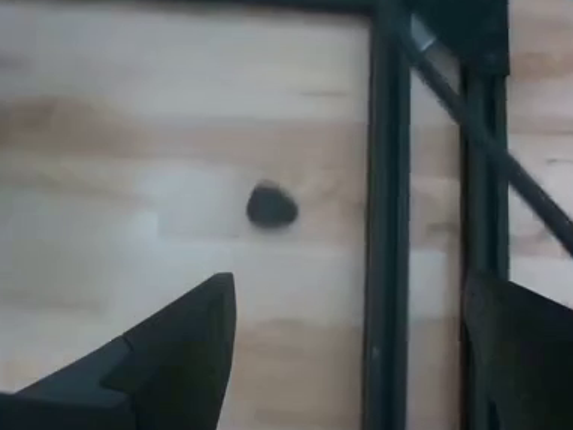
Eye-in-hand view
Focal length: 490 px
Compute the depth of the point at <564, 39> in camera coordinates. Measure in meters. Just the number.
0.294
Estimate the distance from the camera to the point at <411, 429>. Measure in meters. Just the number.
0.255
How much distance lies between the point at <304, 399> and the point at <298, 340>, point to point (meters)? Just the number.
0.030
what is distance of the point at <313, 86> to the camera
Measure in meters. Just the number.
0.281
Work out how far the point at <396, 319> is from the camera's viewpoint. Measure in meters. Just the number.
0.249
